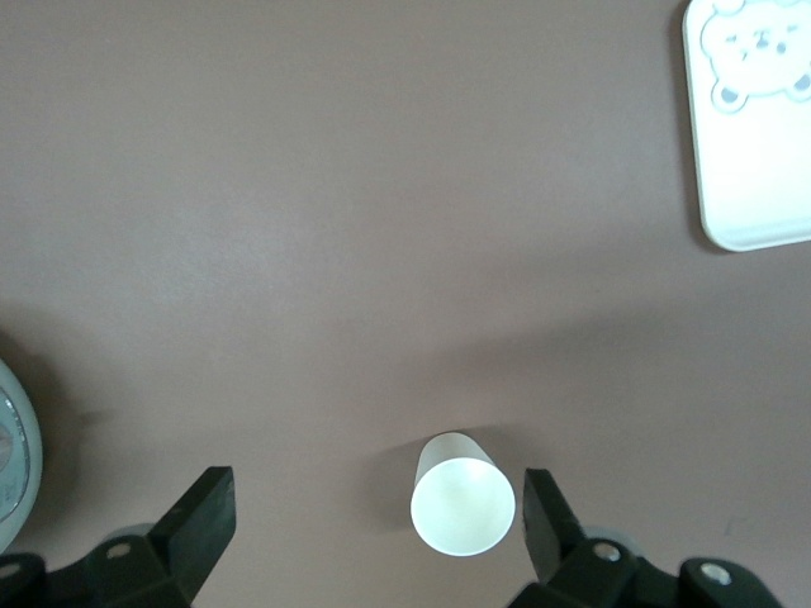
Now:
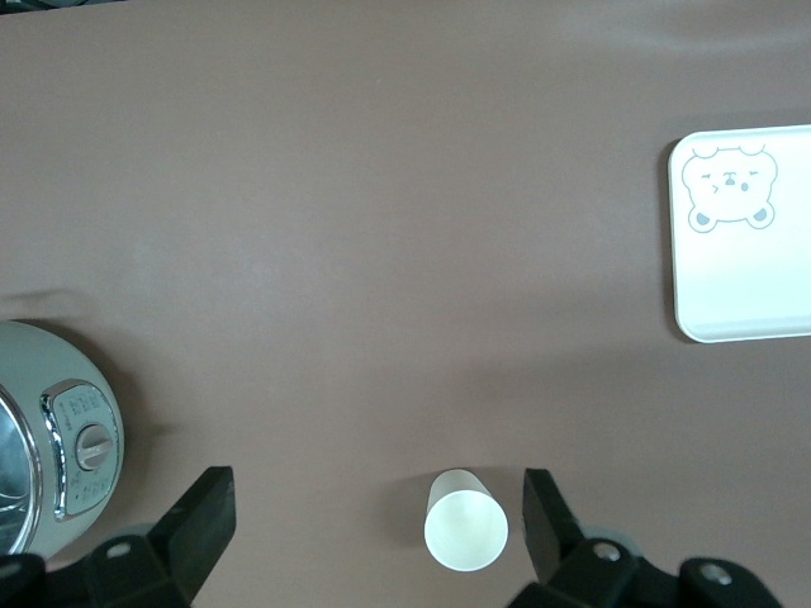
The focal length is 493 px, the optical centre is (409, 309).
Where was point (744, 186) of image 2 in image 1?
[780, 48]
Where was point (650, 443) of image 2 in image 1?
[680, 380]
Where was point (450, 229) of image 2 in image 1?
[414, 138]
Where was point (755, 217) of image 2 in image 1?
[796, 86]
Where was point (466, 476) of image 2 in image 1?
[461, 441]
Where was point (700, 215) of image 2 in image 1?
[725, 91]
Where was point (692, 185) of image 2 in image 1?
[714, 52]
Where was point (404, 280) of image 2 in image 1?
[363, 208]
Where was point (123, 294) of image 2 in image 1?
[17, 258]
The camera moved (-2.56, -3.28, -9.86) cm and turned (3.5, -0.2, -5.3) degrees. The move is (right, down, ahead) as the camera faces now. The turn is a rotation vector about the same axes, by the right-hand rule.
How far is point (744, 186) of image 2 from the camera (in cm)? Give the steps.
Same point in image 1: (780, 48)
Lens distortion: small
Without the rotation = (780, 48) rotated by (-3.5, 0.2, 5.3) degrees = (793, 119)
Parallax in y = 119 - 186 = -67 px
Pixels from centre = 119 - 309 = -190 px
Depth = (focal length * move down - pixels from centre * move ahead) / parallax = (493 * (-3.28) - (-190) * (-9.86)) / (-67) = (-1617.04 - 1873.4) / (-67) = -3490.44 / (-67) = 52.1 cm
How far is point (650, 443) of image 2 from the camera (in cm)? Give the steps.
Same point in image 1: (680, 380)
Lens distortion: small
Without the rotation = (680, 380) rotated by (-3.5, 0.2, 5.3) degrees = (676, 436)
Parallax in x = 676 - 650 = 26 px
Pixels from centre = 676 - 409 = 267 px
Depth = (focal length * move right - pixels from centre * move ahead) / parallax = (493 * (-2.56) - 267 * (-9.86)) / 26 = (-1262.08 - (-2632.62)) / 26 = 1370.54 / 26 = 52.7 cm
